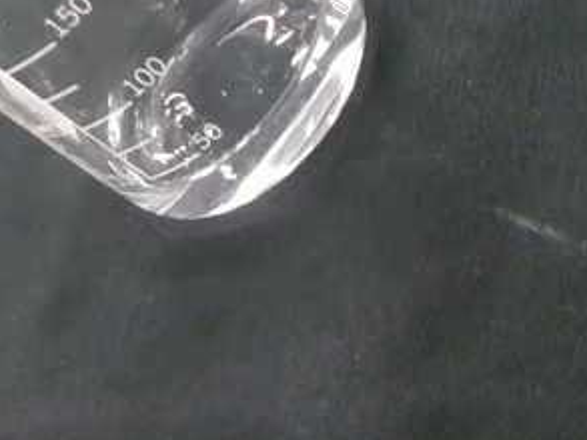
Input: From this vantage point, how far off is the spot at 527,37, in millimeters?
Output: 207 mm.
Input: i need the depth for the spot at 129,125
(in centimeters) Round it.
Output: 21 cm.
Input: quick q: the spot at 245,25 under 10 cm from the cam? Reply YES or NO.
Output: NO.
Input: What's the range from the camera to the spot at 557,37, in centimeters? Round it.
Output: 20 cm.
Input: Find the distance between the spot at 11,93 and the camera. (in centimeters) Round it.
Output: 21 cm.
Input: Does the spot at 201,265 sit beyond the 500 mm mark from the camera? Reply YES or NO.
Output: NO.
